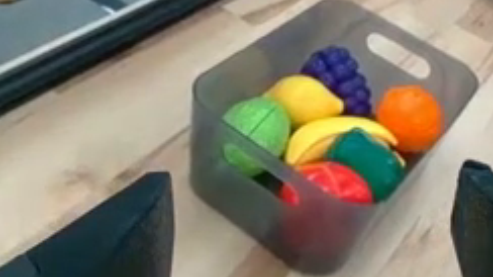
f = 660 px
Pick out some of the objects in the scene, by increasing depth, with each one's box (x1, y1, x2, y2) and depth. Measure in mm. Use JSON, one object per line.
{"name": "gray plastic bin", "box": [190, 0, 477, 275], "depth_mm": 390}
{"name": "red tomato", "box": [279, 162, 372, 206], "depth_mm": 413}
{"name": "green round fruit", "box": [224, 97, 291, 176], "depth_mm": 453}
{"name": "yellow lemon", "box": [285, 115, 398, 166], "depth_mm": 465}
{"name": "yellow lemon", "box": [265, 75, 343, 125], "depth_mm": 491}
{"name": "orange fruit", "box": [376, 85, 445, 154], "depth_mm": 498}
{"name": "purple grape bunch", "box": [301, 47, 372, 117], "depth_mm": 519}

